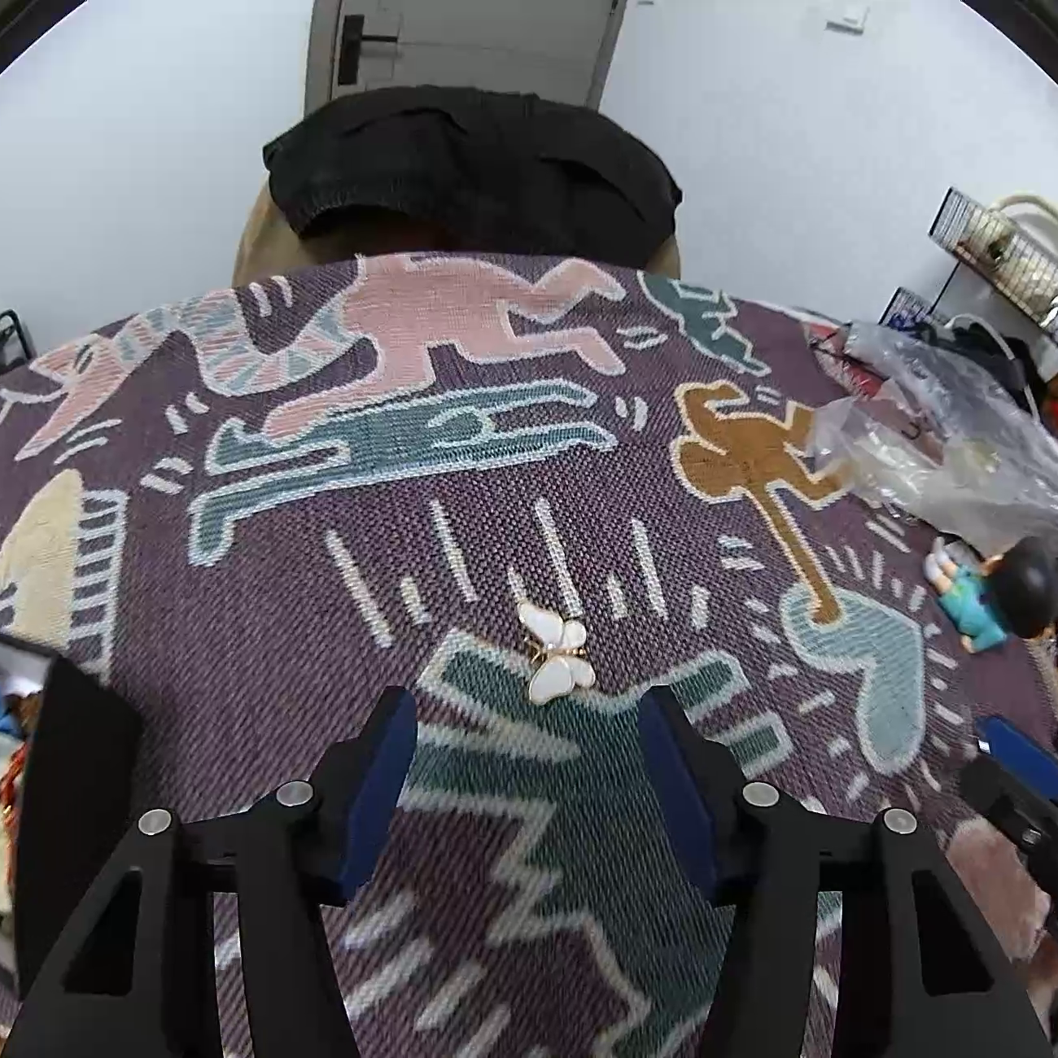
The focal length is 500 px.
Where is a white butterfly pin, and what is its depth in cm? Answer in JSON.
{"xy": [558, 640], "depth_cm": 19.0}
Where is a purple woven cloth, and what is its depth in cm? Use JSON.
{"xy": [286, 497], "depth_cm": 21.4}
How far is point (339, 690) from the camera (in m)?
0.171
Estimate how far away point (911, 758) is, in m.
0.185
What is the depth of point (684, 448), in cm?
27.9
